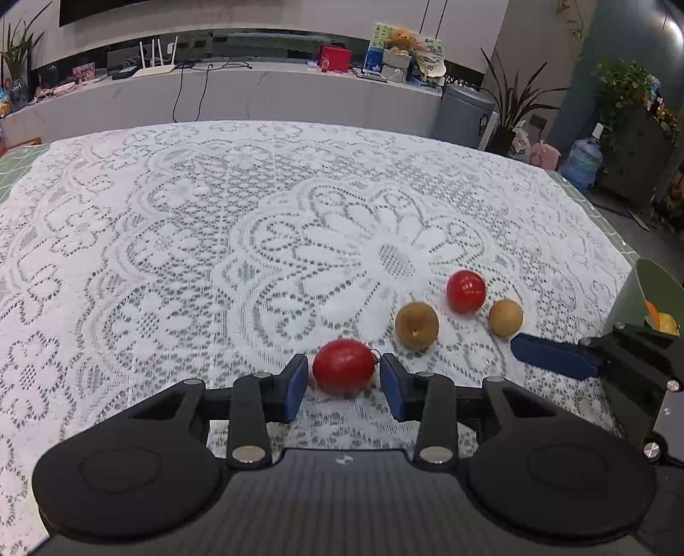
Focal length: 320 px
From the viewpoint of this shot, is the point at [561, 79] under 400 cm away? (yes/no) yes
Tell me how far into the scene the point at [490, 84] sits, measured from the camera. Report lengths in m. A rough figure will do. about 1.51 m
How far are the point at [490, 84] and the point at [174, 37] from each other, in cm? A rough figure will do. about 178 cm
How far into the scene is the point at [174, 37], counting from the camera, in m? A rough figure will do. about 1.02 m
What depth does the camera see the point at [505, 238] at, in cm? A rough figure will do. about 30 cm
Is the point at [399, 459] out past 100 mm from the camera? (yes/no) no
